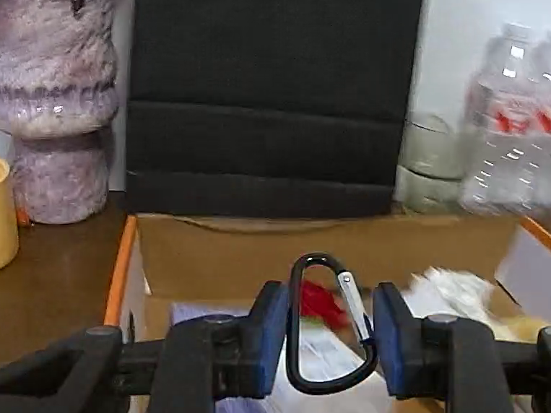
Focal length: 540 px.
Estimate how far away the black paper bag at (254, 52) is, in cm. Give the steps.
Actual span ≈ 25.1 cm
Endpoints: (130, 40), (414, 69)
Span in pixels = √((414 − 130)² + (69 − 40)²) = 285 px
Distance from the camera = focal length × actual span / span in pixels = 540 × 25.1 / 285 = 47.6 cm
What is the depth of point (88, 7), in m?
0.425
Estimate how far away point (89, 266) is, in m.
0.426
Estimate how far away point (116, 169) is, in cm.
55.7
